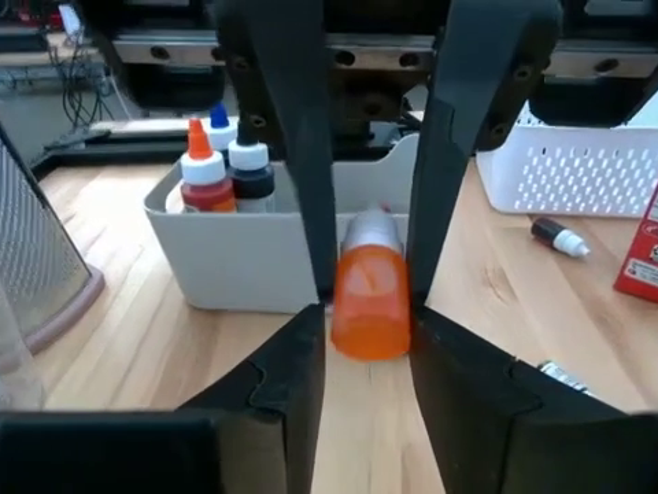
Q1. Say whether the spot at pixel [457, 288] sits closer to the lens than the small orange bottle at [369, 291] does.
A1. No

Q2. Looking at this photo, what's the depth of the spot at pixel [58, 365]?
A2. 272mm

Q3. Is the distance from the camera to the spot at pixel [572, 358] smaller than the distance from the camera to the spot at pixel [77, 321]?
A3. Yes

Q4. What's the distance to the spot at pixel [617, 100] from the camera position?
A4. 151mm

